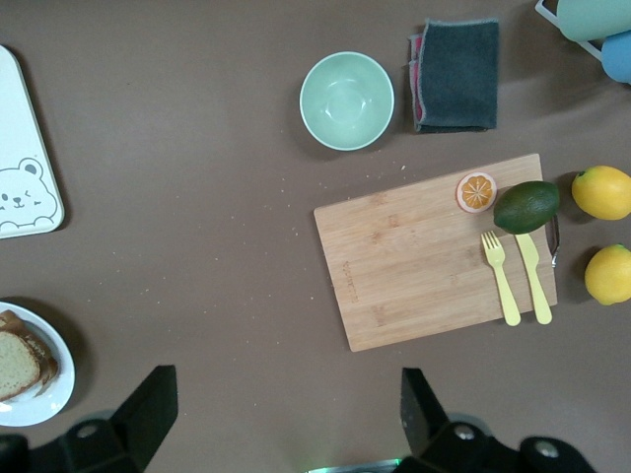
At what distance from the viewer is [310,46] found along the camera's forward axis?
521 millimetres

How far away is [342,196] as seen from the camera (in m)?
0.567

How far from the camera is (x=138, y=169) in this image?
565 millimetres

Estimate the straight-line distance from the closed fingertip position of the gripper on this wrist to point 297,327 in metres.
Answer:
0.462

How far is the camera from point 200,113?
1.785 feet

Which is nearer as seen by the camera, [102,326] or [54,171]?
[54,171]

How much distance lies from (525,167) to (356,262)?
0.906 feet

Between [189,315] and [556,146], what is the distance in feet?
2.008

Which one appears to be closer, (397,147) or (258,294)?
(397,147)

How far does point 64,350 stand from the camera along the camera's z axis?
0.601 m

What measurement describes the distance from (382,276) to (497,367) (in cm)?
25.6

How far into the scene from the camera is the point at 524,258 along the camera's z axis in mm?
566

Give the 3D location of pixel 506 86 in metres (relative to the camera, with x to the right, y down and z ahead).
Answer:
(0.262, -0.211, 0.526)

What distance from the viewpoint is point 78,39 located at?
0.525 m

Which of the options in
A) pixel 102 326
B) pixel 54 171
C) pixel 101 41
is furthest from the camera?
pixel 102 326

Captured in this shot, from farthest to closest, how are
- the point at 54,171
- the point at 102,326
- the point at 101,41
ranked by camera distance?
the point at 102,326, the point at 54,171, the point at 101,41

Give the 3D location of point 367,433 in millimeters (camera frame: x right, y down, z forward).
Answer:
(86, 340, 661)

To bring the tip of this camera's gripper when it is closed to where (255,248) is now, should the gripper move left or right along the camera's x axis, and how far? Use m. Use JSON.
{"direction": "left", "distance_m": 0.085}

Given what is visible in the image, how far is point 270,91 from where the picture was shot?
1.757 feet

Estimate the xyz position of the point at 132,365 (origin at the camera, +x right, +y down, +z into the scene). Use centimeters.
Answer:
(-31.4, 21.5, 64.1)

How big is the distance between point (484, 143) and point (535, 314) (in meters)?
0.285

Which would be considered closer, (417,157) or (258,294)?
(417,157)

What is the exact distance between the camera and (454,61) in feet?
1.657

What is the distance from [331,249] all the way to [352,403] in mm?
278

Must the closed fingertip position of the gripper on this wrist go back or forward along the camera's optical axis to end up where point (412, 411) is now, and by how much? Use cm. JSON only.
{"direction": "back", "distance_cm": 3.5}

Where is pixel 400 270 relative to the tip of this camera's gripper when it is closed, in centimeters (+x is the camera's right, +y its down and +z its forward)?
(13.6, -1.1, 41.3)

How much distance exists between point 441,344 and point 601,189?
1.044 ft
